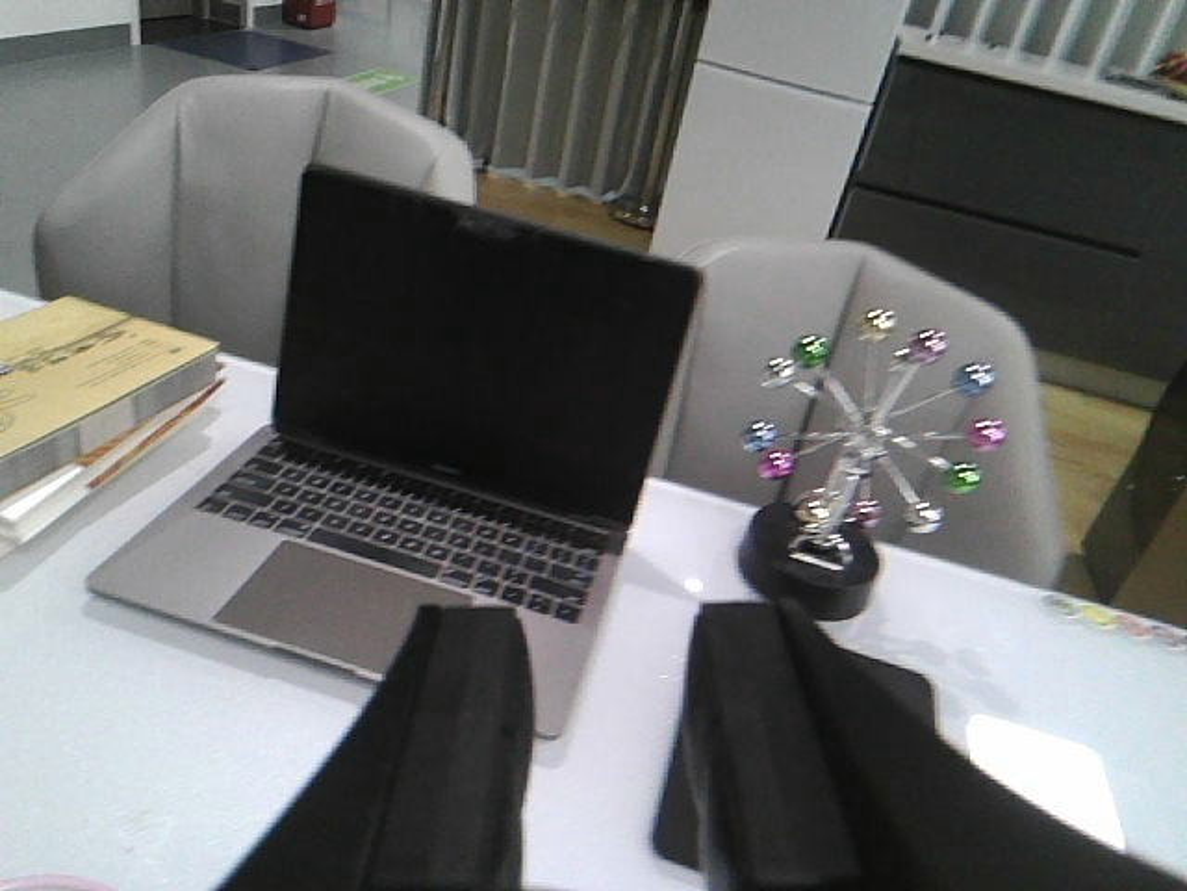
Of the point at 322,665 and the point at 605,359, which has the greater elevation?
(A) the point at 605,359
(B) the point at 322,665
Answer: (A) the point at 605,359
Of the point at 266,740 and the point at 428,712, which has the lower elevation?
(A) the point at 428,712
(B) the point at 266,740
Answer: (B) the point at 266,740
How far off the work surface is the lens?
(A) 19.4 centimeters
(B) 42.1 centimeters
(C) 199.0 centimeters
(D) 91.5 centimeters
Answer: (B) 42.1 centimeters
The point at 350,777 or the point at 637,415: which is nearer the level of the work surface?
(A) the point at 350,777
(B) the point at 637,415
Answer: (B) the point at 637,415
